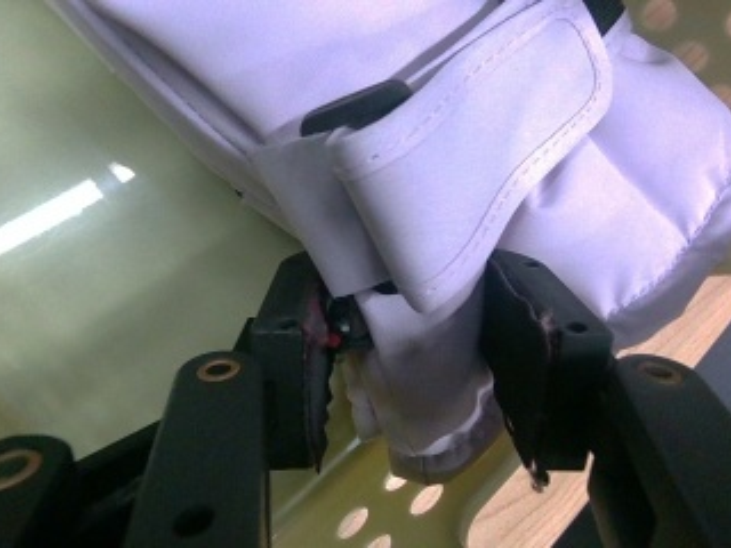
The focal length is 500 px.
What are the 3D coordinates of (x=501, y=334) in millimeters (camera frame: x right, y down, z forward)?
(26, 11, 93)

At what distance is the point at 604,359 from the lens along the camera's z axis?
0.074 m

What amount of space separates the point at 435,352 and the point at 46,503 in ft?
0.229

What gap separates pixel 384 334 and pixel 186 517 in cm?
5.8

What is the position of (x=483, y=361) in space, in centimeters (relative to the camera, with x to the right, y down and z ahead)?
(2.5, 1.9, 10.7)

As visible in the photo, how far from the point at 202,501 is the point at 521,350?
2.21 inches

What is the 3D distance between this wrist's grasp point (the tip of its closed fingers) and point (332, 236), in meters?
0.024

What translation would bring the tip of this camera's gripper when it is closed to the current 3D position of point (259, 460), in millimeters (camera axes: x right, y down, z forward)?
(-21, 14, -58)

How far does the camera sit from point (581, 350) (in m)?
0.073

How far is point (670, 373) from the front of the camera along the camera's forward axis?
0.233ft

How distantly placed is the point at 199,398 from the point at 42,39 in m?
0.129

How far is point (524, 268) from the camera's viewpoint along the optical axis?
3.74 inches

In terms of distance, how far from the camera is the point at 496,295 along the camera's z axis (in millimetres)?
95

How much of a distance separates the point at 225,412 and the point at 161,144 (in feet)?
0.356

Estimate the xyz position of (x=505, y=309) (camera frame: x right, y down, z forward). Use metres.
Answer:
(0.026, 0.006, 0.091)

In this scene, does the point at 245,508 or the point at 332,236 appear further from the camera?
the point at 332,236

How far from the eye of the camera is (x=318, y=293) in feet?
0.300

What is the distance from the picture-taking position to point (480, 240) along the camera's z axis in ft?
0.322

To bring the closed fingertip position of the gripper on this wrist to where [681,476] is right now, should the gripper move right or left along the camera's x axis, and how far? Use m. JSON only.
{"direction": "right", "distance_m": 0.024}

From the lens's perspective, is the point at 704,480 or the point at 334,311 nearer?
the point at 704,480

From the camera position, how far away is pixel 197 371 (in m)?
0.070

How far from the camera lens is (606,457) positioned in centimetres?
7.2
